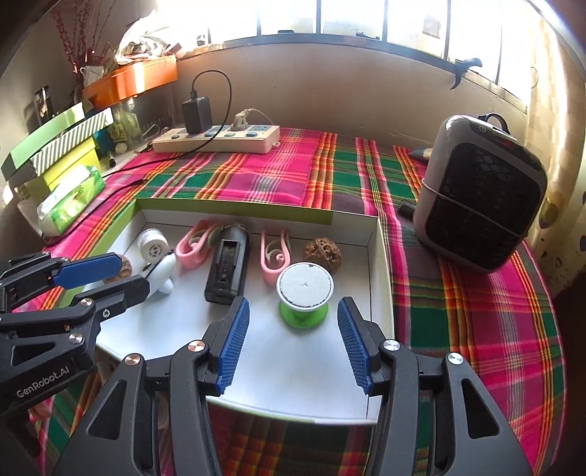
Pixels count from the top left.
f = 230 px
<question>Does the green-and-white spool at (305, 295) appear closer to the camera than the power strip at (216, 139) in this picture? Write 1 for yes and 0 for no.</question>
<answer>1</answer>
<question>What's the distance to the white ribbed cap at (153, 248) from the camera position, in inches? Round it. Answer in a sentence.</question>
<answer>The white ribbed cap at (153, 248) has a depth from the camera of 7 inches.</answer>
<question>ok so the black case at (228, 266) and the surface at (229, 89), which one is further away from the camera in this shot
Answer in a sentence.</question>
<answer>Between the black case at (228, 266) and the surface at (229, 89), the more distant from the lens is the surface at (229, 89).</answer>
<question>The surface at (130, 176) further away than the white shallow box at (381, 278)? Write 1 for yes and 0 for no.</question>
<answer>1</answer>
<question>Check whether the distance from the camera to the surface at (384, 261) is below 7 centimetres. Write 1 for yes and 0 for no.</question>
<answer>0</answer>
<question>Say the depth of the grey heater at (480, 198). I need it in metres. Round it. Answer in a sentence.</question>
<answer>Looking through the camera, the grey heater at (480, 198) is about 0.13 metres away.</answer>
